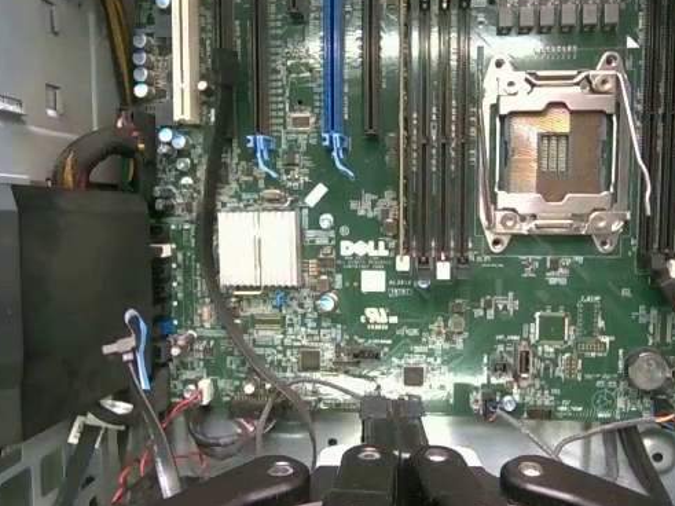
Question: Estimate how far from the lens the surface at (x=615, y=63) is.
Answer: 26.8 cm

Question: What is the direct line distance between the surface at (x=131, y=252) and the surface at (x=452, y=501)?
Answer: 22.7 cm

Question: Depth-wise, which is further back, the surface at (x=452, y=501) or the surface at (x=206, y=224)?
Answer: The surface at (x=206, y=224)

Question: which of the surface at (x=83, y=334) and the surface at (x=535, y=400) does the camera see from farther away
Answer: The surface at (x=535, y=400)

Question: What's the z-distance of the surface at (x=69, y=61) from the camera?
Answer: 26.8 cm

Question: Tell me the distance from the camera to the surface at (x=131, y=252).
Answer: 27.6 cm

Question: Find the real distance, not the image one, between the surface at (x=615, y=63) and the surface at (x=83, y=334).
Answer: 28.6 cm

